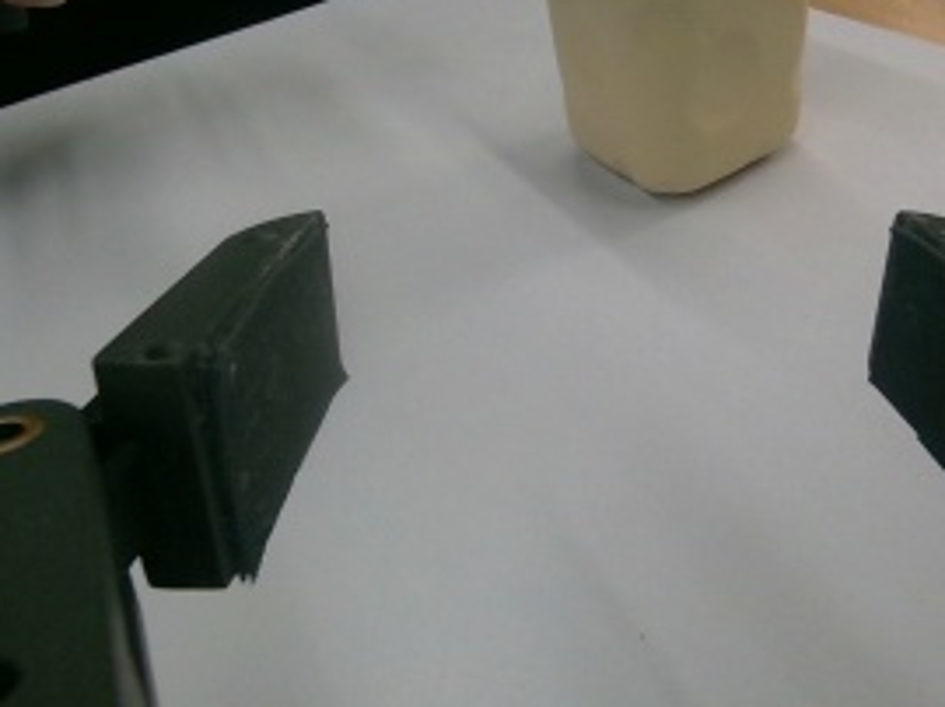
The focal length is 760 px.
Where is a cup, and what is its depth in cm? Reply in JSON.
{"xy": [684, 26], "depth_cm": 26.4}
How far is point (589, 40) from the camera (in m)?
0.29
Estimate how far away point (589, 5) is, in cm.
27.8
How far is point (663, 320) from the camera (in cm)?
26.2
